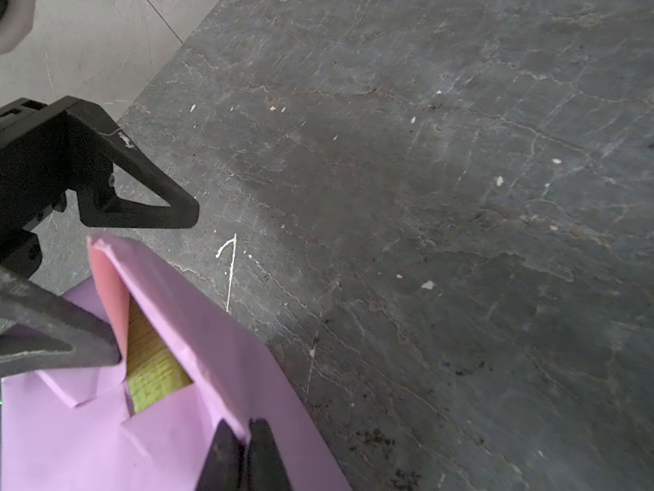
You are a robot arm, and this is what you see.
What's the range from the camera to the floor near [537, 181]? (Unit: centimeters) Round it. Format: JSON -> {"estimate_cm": 23}
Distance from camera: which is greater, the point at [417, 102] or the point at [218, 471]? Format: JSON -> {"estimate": "point at [417, 102]"}
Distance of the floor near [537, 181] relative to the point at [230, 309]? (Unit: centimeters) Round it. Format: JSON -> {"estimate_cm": 21}
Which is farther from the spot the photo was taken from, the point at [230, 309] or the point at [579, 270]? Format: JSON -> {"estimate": "point at [230, 309]"}
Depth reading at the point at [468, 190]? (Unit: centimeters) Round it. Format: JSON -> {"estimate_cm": 24}
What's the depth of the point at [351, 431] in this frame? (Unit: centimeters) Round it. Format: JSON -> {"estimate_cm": 21}
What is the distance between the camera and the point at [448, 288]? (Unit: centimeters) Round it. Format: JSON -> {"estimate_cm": 22}
